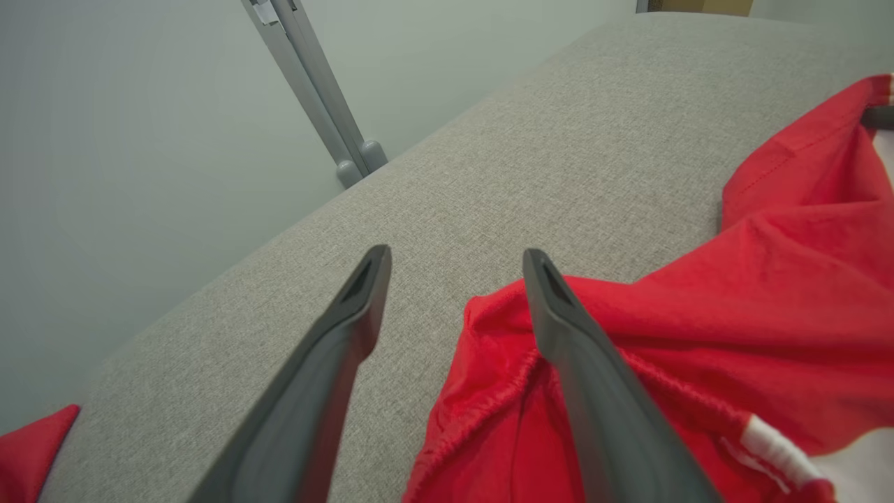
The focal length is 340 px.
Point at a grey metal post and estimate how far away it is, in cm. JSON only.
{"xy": [317, 91], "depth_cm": 51.9}
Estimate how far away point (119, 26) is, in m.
0.32
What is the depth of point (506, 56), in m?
0.72
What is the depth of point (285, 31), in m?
0.45
